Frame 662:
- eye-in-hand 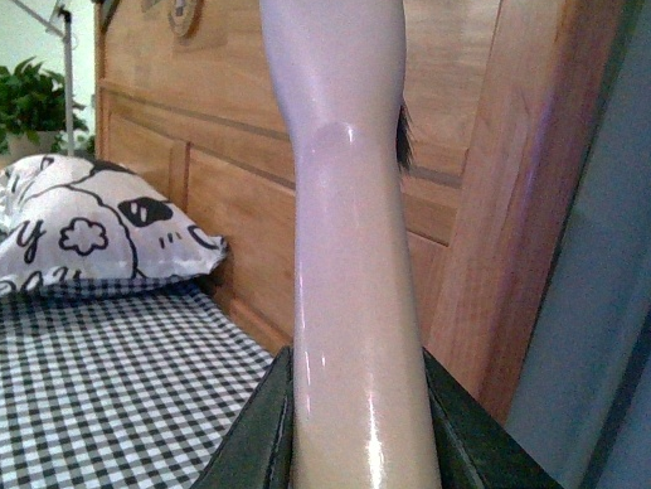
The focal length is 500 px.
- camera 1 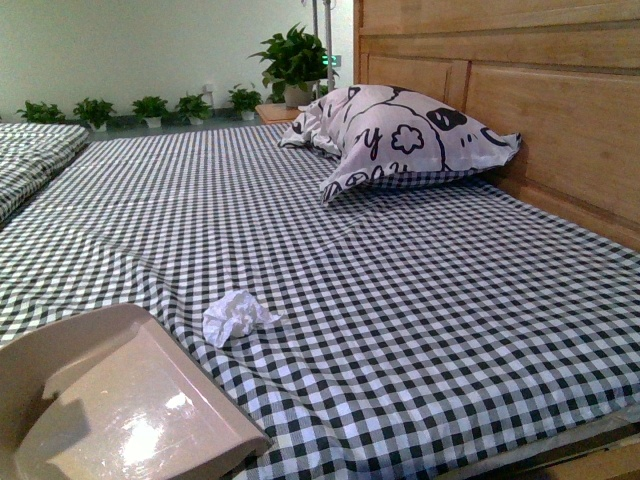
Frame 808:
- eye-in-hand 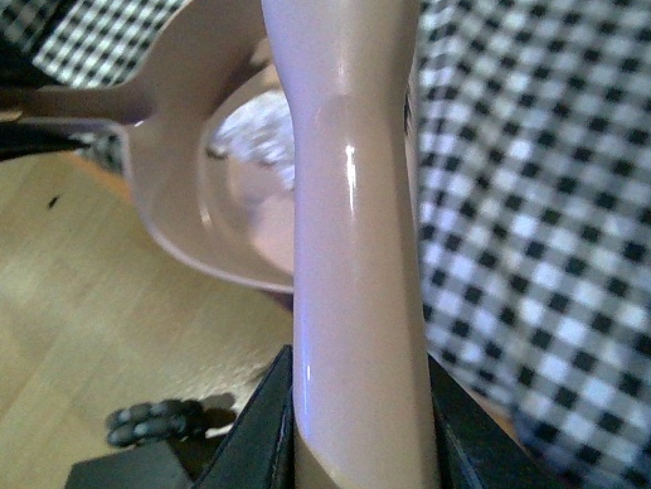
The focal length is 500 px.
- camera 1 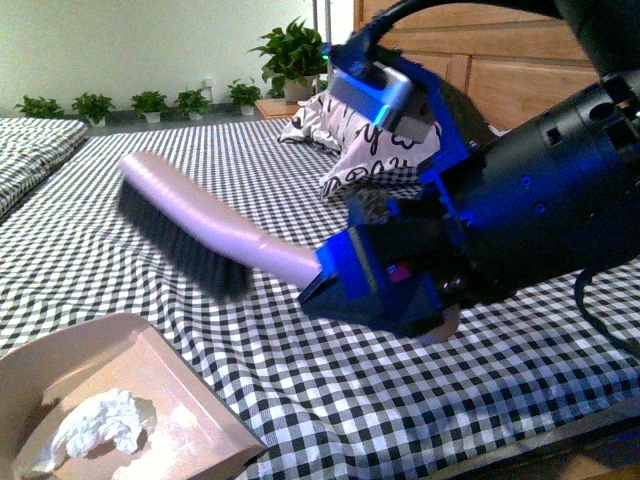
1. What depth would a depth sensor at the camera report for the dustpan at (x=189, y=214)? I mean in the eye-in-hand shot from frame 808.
It's about 304 mm away.
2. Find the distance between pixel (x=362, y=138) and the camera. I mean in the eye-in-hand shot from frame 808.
Its depth is about 97 mm.
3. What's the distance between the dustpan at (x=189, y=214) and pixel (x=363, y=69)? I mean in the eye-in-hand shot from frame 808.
They're about 222 mm apart.
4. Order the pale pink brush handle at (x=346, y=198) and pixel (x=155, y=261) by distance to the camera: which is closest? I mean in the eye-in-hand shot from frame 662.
Closer: the pale pink brush handle at (x=346, y=198)
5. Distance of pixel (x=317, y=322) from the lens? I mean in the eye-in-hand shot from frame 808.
It's roughly 84 mm from the lens.
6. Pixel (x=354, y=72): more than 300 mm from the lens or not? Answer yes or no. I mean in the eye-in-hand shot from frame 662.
No.
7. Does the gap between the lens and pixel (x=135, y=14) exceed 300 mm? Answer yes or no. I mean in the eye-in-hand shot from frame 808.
Yes.
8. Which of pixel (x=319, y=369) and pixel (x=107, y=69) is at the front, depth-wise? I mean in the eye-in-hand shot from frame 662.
Pixel (x=319, y=369), by the look of it.
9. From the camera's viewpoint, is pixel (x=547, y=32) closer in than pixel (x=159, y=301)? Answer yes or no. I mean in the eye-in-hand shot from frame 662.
Yes.
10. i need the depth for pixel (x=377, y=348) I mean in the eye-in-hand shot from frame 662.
It's about 83 mm away.
